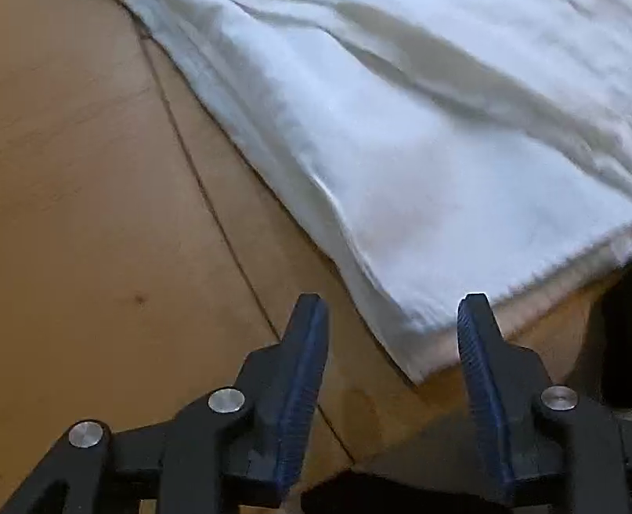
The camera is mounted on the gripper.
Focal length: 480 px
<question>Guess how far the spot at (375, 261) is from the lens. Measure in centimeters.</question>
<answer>15.5 cm</answer>
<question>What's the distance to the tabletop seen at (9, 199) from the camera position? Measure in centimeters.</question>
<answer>17.4 cm</answer>
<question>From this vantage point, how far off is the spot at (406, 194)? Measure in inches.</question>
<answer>6.4 in</answer>
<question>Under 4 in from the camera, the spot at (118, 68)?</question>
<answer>no</answer>
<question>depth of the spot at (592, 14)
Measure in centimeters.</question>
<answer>19.2 cm</answer>
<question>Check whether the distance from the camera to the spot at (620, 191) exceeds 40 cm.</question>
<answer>no</answer>
